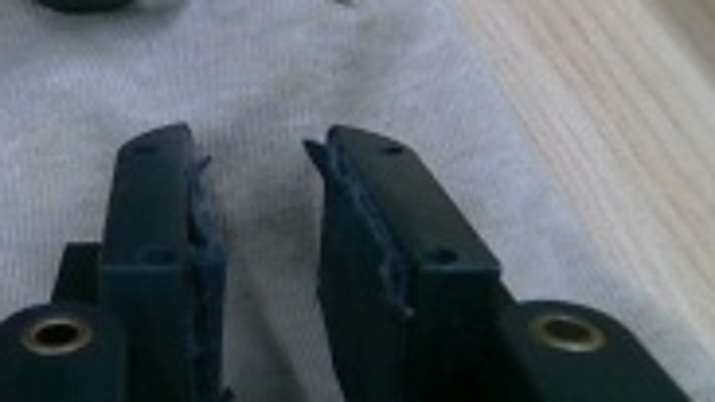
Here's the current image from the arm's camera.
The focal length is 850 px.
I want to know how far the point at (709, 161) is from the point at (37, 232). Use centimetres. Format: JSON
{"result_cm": 10.1}
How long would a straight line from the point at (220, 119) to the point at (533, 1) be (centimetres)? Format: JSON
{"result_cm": 6.9}
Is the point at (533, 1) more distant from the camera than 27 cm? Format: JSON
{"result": false}
